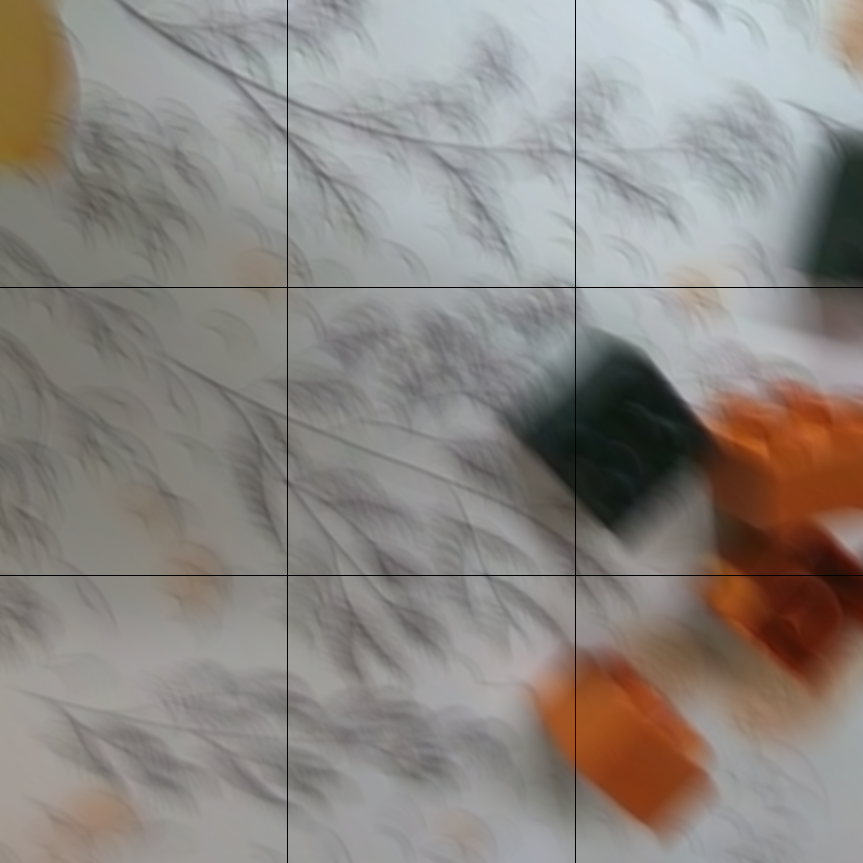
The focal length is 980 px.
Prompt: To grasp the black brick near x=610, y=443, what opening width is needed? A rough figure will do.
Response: 35 mm.

